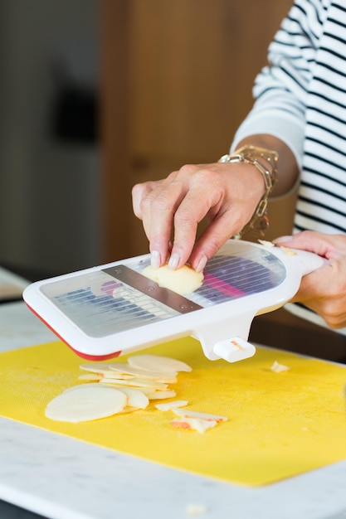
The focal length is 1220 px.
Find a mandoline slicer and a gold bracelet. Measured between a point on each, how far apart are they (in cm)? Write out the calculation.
Mandoline slicer: at (163, 312), depth: about 104.6 cm
Gold bracelet: at (268, 179), depth: about 122.9 cm
Gap in the image plane: about 16.3 cm
Depth gap = 122.9 - 104.6 = 18.3 cm
Total distance = sqrt(gap in the image plane^2 + depth gap^2) = sqrt(16.3^2 + 18.3^2) = 24.5 cm
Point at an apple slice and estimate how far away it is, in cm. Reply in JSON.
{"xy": [86, 405], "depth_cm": 104.3}
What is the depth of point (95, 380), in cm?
112.8
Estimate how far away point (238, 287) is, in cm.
108.6
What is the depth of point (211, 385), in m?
1.13
